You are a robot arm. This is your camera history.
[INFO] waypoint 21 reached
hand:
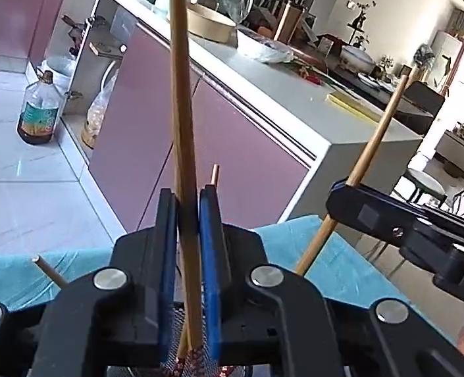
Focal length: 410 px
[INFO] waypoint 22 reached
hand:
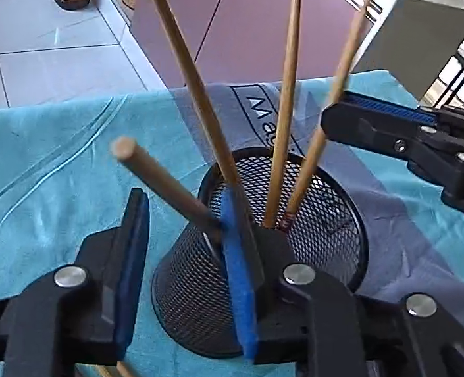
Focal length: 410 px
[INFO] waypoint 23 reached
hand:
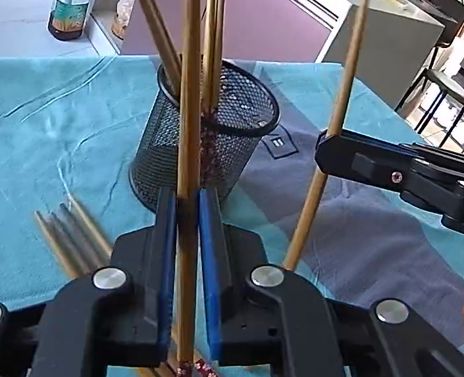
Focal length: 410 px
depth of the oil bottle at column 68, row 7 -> Approx. 1.55 m
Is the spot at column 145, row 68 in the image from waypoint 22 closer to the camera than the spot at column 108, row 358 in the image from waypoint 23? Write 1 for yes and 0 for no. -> 0
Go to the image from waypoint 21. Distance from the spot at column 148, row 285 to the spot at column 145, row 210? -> Approx. 1.21 m
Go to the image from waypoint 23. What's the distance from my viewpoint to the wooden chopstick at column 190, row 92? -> Approx. 0.12 m
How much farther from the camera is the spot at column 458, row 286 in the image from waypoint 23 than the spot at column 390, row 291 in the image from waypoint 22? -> 0.06 m
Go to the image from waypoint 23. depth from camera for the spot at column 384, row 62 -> Approx. 0.99 m
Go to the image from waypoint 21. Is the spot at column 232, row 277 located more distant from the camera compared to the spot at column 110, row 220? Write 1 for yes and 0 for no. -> 0
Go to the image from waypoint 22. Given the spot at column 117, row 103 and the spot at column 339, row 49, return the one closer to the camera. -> The spot at column 117, row 103
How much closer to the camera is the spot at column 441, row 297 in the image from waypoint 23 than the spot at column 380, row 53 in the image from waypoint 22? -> 0.39 m
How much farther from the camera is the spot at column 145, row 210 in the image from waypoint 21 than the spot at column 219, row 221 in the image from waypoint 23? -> 1.16 m
